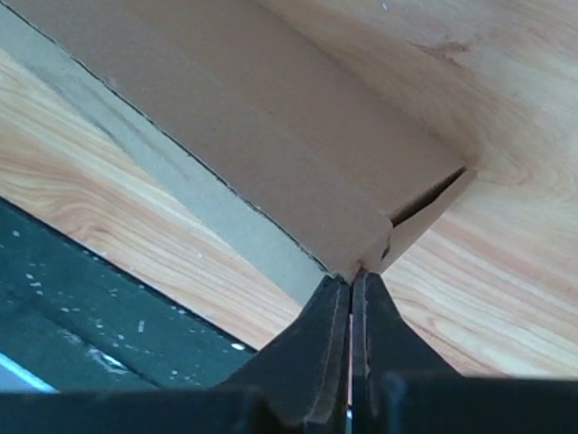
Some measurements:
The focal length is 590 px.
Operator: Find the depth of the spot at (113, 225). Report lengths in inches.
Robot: 15.0 in
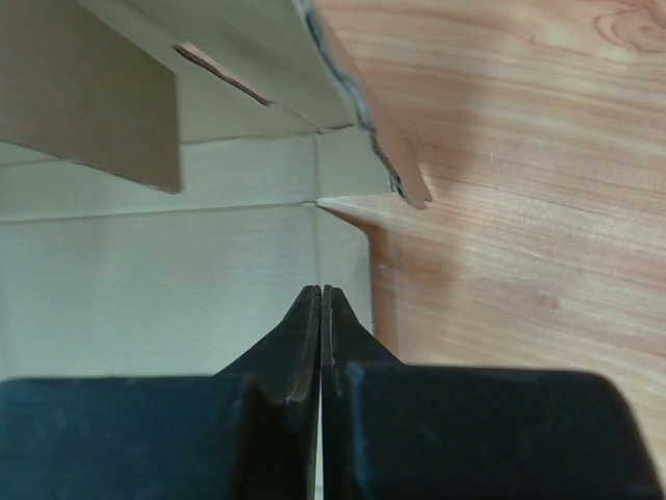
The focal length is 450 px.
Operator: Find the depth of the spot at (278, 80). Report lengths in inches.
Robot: 4.7 in
